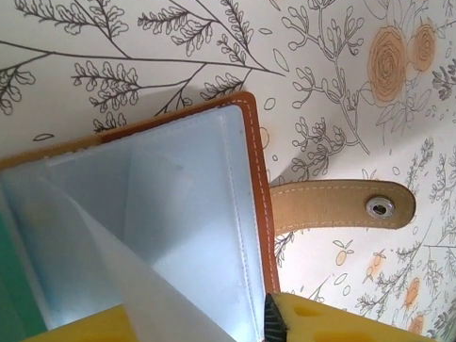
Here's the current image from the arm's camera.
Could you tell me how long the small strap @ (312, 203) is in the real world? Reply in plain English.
Measured along its longest side, the small strap @ (312, 203) is about 5.2 centimeters.
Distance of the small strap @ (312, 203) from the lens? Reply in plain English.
The depth of the small strap @ (312, 203) is 14.7 centimeters.
